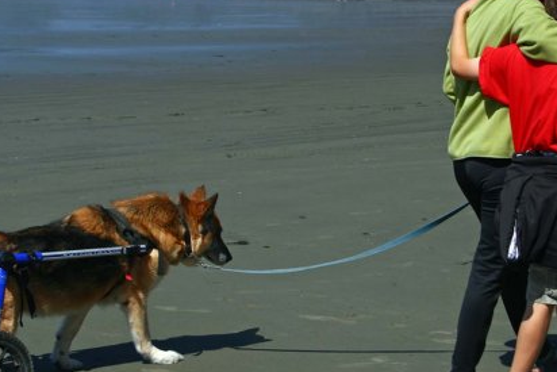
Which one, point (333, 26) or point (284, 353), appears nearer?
point (284, 353)

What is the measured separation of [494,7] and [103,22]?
26984 mm

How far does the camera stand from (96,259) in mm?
4961

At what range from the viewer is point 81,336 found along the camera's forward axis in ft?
18.9

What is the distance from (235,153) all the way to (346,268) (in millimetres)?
3763

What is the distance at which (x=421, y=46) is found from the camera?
2278 cm

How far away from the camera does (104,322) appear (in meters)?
6.06

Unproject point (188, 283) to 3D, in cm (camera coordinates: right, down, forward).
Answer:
(-59, 64, 668)

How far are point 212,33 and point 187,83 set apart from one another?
1103 cm

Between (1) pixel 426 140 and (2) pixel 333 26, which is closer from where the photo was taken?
(1) pixel 426 140

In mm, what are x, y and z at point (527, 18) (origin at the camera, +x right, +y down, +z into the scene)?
(991, -666, 3994)

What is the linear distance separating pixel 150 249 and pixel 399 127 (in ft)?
23.5

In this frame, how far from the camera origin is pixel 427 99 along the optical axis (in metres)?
14.2

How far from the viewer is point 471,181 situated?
4.30m

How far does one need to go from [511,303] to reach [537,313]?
0.50 metres

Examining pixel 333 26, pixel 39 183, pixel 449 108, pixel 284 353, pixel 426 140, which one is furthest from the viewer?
pixel 333 26

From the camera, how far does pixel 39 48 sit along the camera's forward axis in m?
21.8

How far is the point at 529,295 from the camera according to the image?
4.13 m

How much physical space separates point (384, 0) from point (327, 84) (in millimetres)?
29985

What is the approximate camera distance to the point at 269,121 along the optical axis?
12.3 metres

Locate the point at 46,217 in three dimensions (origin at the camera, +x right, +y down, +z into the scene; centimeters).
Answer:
(-180, 24, 790)

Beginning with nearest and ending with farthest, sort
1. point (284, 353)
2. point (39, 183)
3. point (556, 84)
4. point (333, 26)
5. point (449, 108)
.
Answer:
1. point (556, 84)
2. point (284, 353)
3. point (39, 183)
4. point (449, 108)
5. point (333, 26)
